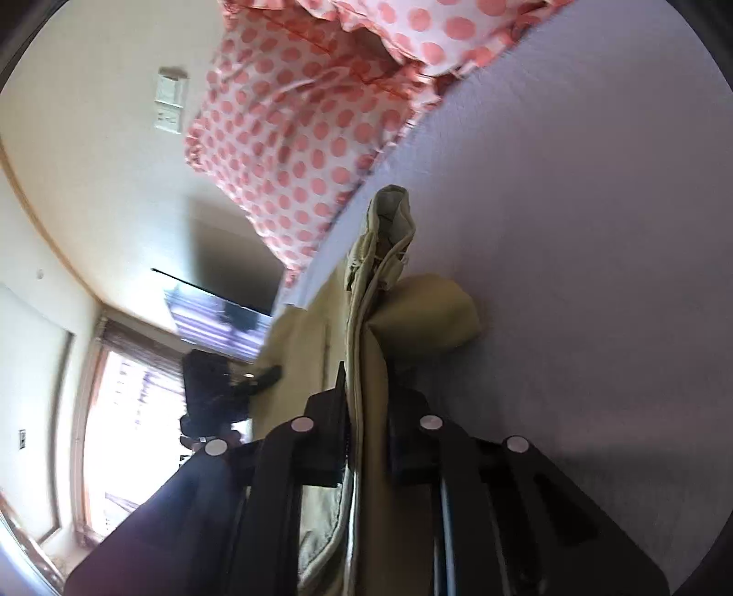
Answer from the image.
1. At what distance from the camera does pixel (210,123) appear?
approximately 15.6 inches
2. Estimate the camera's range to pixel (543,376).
approximately 3.0 inches
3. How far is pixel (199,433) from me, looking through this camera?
approximately 10.7 inches
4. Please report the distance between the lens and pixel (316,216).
approximately 16.6 inches
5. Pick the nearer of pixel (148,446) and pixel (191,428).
pixel (191,428)
